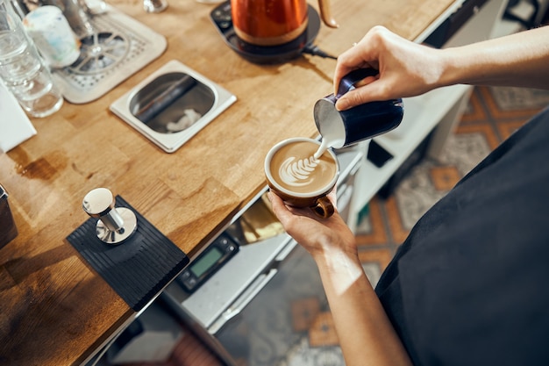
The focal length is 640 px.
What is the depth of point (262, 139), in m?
0.894
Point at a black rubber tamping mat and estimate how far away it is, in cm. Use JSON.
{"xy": [131, 259], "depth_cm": 80.6}
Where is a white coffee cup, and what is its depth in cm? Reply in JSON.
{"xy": [53, 36], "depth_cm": 95.7}
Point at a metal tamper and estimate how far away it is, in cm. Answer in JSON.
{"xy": [109, 216], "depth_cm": 80.0}
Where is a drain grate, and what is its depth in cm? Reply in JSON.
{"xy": [109, 56], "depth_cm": 101.8}
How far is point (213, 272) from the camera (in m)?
0.964
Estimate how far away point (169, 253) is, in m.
0.804
